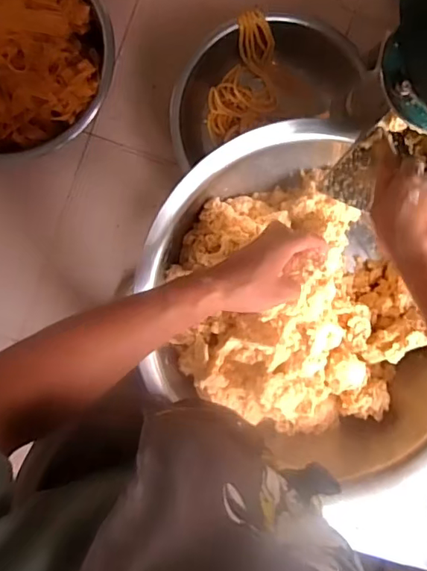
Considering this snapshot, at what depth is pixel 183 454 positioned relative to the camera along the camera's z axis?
37.7 cm

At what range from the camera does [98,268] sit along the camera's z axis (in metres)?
1.463

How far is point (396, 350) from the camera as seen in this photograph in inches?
27.59

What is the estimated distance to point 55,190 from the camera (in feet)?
4.494

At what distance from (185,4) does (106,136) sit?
1.379ft

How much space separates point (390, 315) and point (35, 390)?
50.0cm

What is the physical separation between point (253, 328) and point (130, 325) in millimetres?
198

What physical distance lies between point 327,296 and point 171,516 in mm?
403

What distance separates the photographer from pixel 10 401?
41.6cm

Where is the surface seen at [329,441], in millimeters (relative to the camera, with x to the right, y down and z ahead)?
(161, 208, 751)

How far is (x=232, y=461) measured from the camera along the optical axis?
407 mm

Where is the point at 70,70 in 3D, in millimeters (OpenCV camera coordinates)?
(-337, -510, 1181)

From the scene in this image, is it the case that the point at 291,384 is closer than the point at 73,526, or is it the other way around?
the point at 73,526

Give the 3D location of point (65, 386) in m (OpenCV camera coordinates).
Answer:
(-0.120, 0.078, 0.442)

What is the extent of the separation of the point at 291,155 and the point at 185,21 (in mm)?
864

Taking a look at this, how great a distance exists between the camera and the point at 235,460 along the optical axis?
409 millimetres

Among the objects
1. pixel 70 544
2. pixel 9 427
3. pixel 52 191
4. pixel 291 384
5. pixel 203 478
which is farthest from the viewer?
pixel 52 191

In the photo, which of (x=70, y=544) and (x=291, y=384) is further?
(x=291, y=384)

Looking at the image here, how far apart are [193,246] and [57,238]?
32.24 inches

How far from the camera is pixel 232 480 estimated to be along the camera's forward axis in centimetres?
39.7

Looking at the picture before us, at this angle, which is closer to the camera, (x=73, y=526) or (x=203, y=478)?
(x=73, y=526)

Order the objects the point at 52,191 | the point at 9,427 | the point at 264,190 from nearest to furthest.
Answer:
the point at 9,427 < the point at 264,190 < the point at 52,191

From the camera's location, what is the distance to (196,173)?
0.615m
